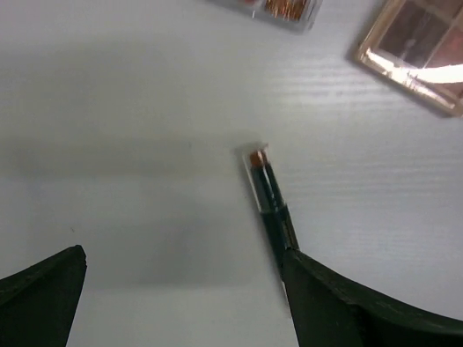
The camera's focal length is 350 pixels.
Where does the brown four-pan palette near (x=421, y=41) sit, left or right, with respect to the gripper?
Right.
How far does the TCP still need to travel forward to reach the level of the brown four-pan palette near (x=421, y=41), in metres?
About 0.092 m.
